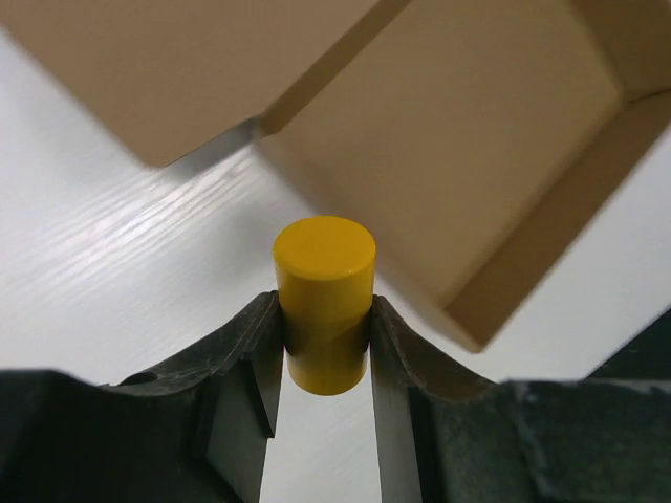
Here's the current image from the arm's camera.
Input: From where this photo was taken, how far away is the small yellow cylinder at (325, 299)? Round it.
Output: 11 cm from the camera.
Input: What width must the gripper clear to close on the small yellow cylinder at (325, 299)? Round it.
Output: My estimate is 3 cm.
